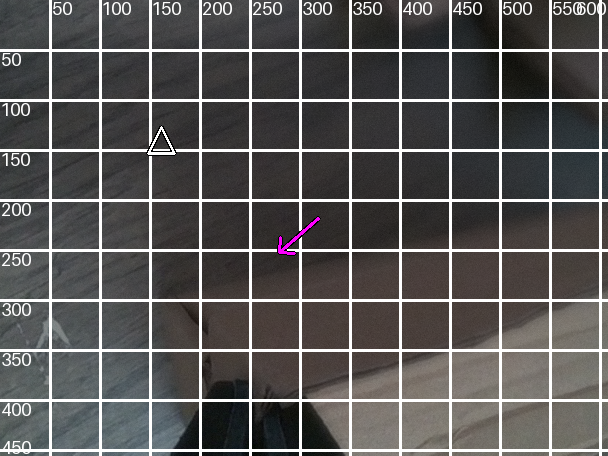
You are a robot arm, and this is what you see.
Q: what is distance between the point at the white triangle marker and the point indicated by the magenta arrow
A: 62 millimetres
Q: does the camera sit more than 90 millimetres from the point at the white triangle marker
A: Yes
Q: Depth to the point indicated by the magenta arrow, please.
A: 223 millimetres
